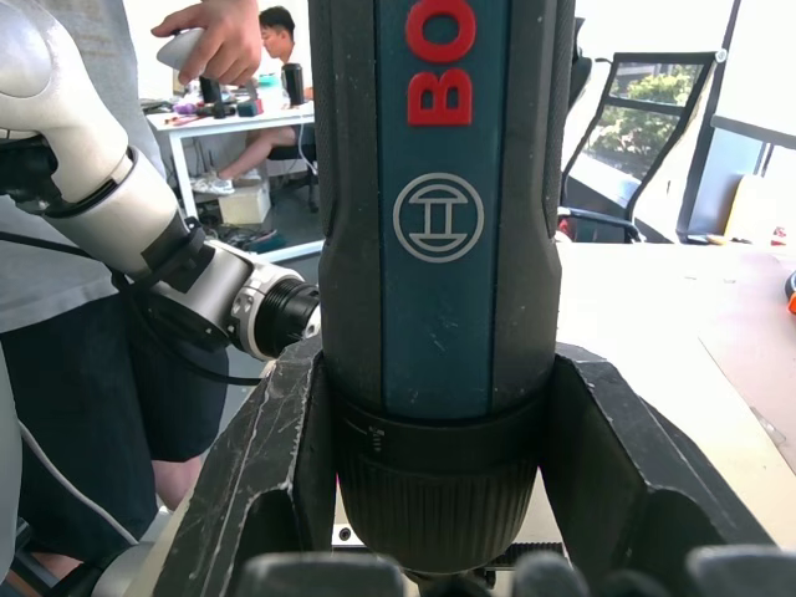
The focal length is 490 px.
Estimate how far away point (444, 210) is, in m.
0.06
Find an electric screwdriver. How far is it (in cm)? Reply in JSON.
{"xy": [440, 106], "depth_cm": 6.0}
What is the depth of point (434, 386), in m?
0.07
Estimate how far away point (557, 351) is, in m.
0.08
